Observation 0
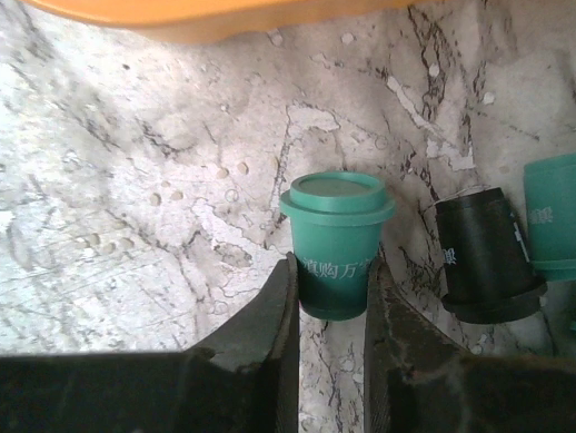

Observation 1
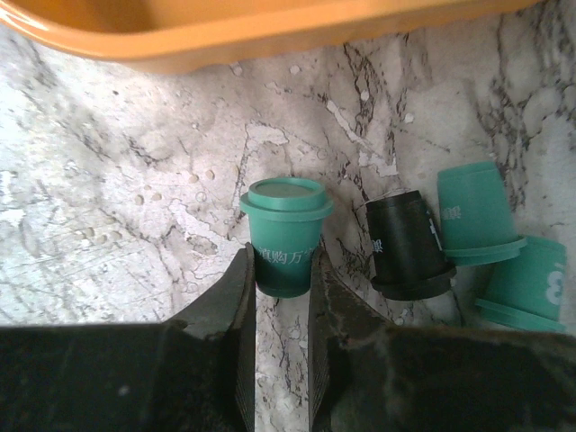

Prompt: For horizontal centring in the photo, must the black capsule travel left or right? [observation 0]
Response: left

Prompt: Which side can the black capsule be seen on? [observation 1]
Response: right

